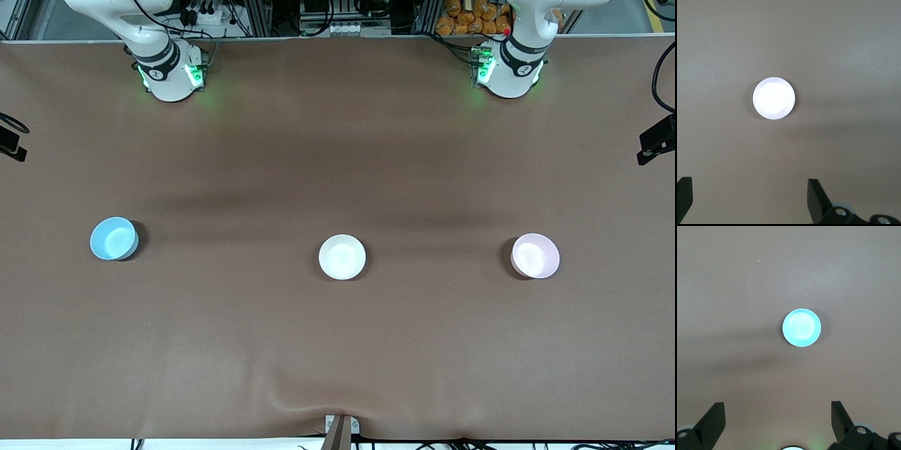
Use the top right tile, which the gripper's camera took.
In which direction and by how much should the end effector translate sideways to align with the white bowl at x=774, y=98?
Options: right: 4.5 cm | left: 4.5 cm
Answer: right: 4.5 cm
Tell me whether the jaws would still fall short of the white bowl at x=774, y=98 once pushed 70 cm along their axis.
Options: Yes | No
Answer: No
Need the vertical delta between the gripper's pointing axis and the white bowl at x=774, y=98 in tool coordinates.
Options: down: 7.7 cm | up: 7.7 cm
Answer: up: 7.7 cm
